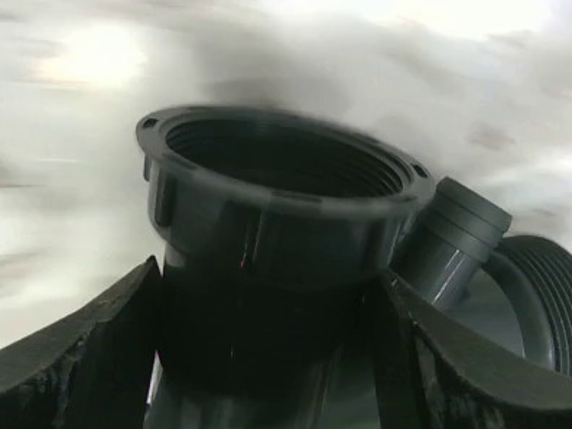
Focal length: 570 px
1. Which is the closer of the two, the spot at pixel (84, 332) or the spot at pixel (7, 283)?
The spot at pixel (84, 332) is the nearer one.
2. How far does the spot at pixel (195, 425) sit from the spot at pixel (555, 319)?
The distance is about 4.0 inches.
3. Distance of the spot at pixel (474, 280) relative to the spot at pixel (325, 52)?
They're about 3.1 inches apart.
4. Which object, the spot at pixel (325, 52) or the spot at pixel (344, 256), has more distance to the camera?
the spot at pixel (325, 52)
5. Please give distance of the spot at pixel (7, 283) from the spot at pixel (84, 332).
Close to 4.7 inches.
